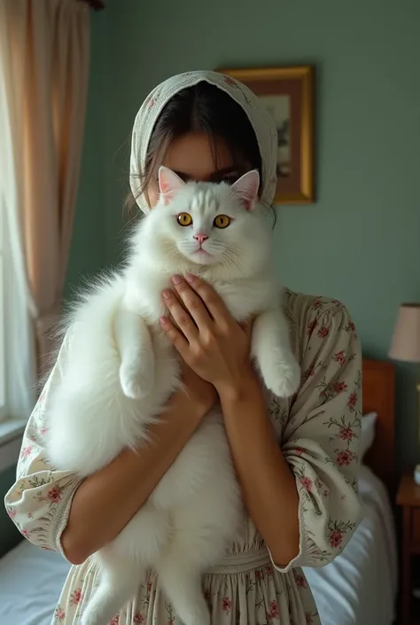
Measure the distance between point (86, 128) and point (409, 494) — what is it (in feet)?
7.22

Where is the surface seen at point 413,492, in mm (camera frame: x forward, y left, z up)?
(2520, -841, -744)

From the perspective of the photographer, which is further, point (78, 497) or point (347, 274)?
point (347, 274)

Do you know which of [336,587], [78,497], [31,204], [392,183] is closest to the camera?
[78,497]

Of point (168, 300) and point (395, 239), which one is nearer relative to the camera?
point (168, 300)

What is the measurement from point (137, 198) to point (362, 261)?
1899 mm

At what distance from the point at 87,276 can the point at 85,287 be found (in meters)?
0.10

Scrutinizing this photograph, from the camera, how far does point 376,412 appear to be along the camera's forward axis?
108 inches

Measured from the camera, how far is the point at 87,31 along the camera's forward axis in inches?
103

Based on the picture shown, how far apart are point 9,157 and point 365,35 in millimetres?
1646

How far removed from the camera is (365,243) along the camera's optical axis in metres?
2.80

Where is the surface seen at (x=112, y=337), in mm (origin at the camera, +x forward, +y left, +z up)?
(971, 156, -40)

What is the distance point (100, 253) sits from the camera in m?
3.09

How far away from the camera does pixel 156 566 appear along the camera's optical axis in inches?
36.1

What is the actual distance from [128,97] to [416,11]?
1.38m

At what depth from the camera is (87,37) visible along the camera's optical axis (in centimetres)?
261

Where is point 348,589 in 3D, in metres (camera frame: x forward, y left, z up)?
(1.87, -0.42, -0.85)

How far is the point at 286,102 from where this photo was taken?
279 centimetres

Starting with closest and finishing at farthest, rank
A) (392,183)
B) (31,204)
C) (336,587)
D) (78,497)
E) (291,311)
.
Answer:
(78,497), (291,311), (336,587), (31,204), (392,183)

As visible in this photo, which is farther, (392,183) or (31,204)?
(392,183)

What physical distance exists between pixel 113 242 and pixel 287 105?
1.08 metres

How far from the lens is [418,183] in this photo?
2713 mm

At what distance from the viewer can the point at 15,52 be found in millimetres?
2193
